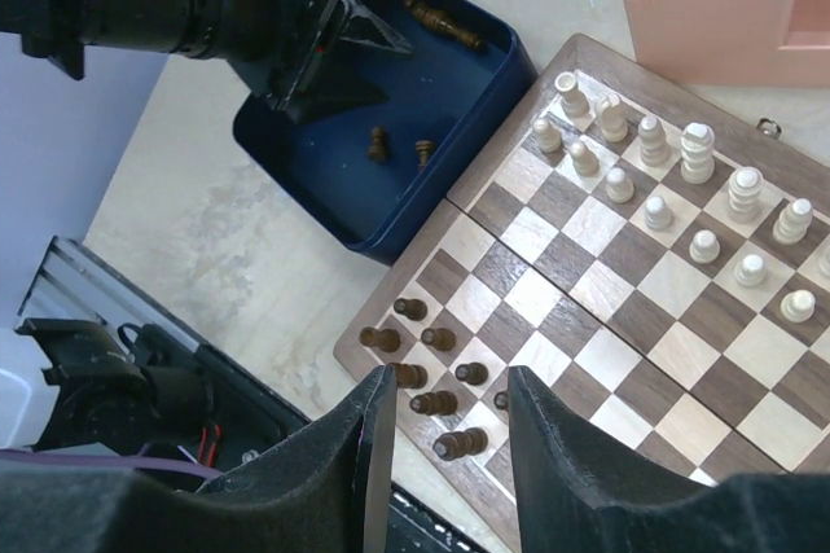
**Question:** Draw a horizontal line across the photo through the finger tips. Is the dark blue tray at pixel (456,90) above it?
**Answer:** yes

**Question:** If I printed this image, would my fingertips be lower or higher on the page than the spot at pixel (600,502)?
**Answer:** higher

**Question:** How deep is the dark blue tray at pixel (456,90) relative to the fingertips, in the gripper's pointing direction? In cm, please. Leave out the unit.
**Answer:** 33

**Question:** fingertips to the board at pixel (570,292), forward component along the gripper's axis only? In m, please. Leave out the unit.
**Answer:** 0.15

